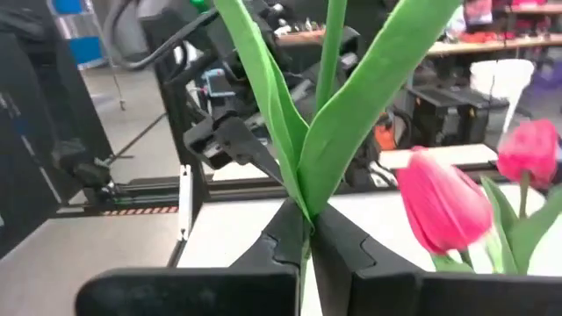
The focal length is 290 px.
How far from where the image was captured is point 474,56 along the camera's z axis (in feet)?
9.247

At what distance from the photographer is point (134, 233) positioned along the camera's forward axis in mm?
1847

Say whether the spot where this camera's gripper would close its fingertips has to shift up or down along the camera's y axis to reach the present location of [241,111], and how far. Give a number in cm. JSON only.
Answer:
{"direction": "up", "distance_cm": 6.1}

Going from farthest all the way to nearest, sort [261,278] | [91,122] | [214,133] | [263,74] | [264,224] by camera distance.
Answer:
[91,122]
[264,224]
[214,133]
[263,74]
[261,278]

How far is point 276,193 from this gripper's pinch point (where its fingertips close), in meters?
0.531

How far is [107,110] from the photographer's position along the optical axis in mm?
4127

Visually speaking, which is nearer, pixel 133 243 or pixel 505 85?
pixel 133 243

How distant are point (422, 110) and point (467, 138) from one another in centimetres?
36.6

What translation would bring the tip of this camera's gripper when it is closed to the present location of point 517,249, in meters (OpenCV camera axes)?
(0.153, 0.044, 0.086)

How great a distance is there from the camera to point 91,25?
11.419 feet

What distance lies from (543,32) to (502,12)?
52.5cm

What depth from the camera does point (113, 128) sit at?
137.34 inches

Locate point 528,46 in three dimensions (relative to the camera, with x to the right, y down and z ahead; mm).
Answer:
(2370, -1087, 2717)

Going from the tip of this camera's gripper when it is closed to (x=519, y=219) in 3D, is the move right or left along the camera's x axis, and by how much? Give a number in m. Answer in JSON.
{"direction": "right", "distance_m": 0.153}

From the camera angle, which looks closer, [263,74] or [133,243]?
[263,74]

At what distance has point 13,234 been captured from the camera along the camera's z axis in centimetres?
182.0

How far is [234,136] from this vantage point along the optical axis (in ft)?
0.777

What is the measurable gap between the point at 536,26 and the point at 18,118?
192.70 inches

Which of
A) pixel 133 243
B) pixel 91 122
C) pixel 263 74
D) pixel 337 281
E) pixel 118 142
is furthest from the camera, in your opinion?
pixel 118 142

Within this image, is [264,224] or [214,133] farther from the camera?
[264,224]

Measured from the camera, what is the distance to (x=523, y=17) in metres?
3.138

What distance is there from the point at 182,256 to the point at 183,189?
0.456 ft

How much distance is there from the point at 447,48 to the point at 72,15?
13.314 feet

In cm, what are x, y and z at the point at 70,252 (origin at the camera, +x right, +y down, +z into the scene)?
(-131.3, 57.5, 174.5)

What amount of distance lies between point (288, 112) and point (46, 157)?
2.638m

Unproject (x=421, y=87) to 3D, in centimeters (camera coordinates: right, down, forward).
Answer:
(116.5, -60.4, 236.1)

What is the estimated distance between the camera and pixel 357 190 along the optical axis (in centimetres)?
63.0
